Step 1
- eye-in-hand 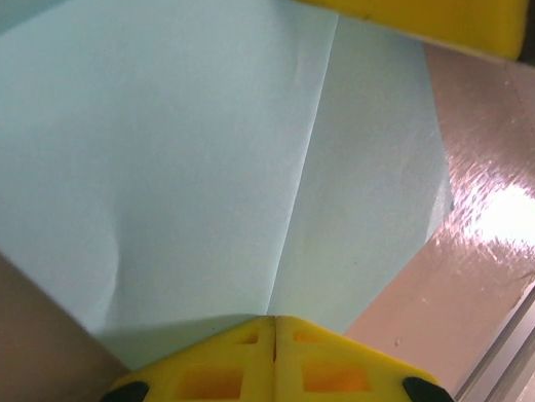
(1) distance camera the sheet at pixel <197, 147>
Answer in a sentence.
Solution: It's 7.3cm away.
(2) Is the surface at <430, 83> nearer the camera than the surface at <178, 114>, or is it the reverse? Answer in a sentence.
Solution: The surface at <178, 114> is closer to the camera.
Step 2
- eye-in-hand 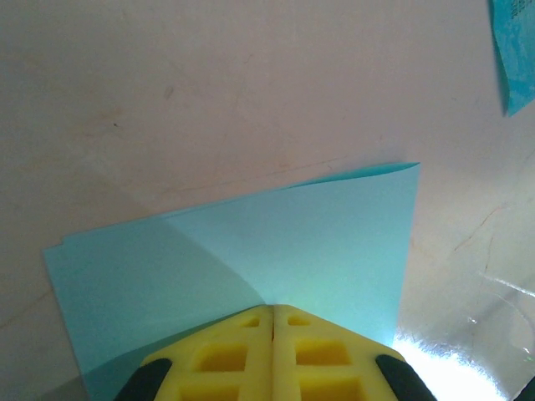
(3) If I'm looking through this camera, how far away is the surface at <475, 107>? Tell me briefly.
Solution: Depth: 11.9cm.
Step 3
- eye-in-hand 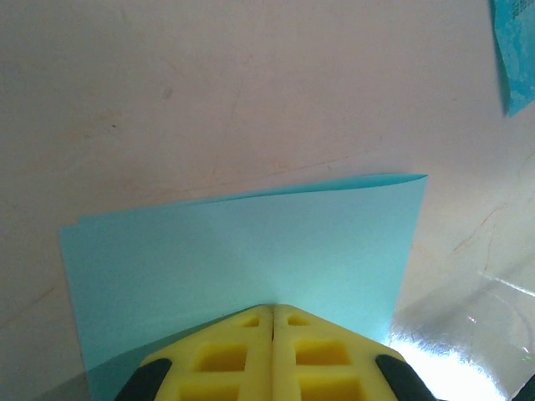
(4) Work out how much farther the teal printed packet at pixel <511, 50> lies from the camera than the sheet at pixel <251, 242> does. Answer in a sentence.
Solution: The teal printed packet at pixel <511, 50> is 3.5cm farther back.
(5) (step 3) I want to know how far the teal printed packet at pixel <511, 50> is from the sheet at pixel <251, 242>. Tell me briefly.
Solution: ~11.7cm
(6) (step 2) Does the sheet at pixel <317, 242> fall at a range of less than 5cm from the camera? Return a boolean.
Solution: False
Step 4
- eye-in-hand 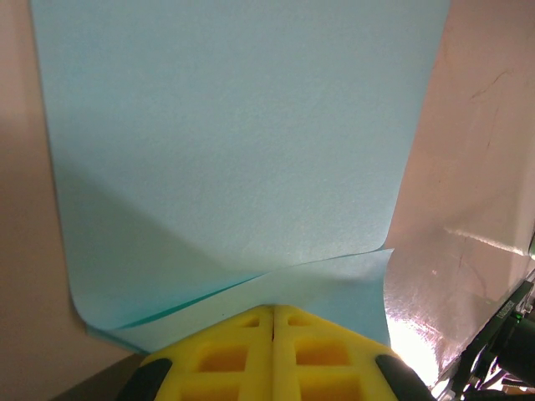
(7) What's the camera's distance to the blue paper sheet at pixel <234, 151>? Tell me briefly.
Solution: 6.8cm or so.
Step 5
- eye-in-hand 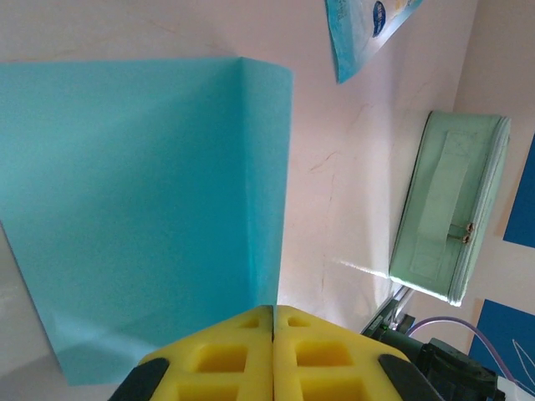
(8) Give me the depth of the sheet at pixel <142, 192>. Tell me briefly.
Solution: 11.9cm, roughly.
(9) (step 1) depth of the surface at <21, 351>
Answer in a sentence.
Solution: I'd say 6.4cm.
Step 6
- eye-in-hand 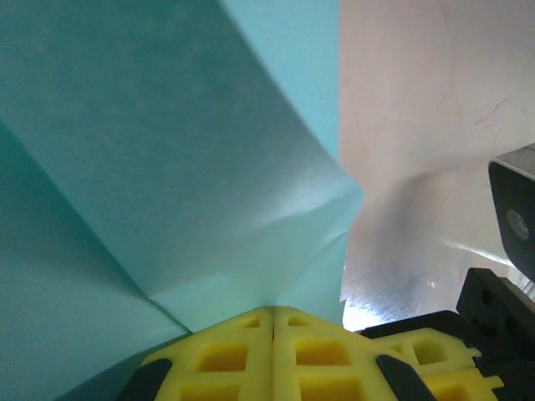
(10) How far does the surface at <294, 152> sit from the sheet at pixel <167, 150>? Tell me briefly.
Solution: Approximately 3.1cm.
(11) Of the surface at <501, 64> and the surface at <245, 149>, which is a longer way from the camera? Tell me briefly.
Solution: Looks like the surface at <501, 64>.
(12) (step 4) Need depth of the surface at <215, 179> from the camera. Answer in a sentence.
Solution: The depth is 6.7cm.
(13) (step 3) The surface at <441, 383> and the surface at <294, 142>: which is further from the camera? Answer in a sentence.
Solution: That's the surface at <441, 383>.
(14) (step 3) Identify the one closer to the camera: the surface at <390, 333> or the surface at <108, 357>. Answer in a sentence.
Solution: The surface at <108, 357> is closest.
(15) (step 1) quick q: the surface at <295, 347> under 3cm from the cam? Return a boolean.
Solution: False
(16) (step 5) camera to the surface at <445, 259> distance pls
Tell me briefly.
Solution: 41.2cm, roughly.
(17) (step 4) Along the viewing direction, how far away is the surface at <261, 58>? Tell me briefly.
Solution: Close to 6.5cm.
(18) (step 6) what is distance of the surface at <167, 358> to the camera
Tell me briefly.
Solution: Looks like 6.4cm.
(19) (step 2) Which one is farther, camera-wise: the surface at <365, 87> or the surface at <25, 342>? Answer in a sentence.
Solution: The surface at <365, 87>, it's more distant.
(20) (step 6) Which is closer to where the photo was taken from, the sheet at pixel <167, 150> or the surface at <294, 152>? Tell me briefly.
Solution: the sheet at pixel <167, 150>
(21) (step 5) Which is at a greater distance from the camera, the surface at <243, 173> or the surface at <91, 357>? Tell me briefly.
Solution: The surface at <243, 173>.
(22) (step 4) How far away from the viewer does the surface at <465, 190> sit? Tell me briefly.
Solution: Maybe 16.6cm.
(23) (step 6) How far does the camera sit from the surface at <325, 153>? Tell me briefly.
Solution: Depth: 8.4cm.
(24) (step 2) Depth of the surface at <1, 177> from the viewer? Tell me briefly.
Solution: Approximately 5.1cm.
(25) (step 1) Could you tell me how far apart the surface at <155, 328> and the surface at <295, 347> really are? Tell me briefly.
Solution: Around 2.7cm.
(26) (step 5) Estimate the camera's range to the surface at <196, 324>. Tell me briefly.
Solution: Depth: 15.6cm.
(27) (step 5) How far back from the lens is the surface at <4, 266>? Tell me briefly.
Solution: 9.0cm, roughly.
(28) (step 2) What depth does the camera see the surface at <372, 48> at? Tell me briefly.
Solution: Estimated at 8.4cm.
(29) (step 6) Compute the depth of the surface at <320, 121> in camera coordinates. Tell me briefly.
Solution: Approximately 8.0cm.
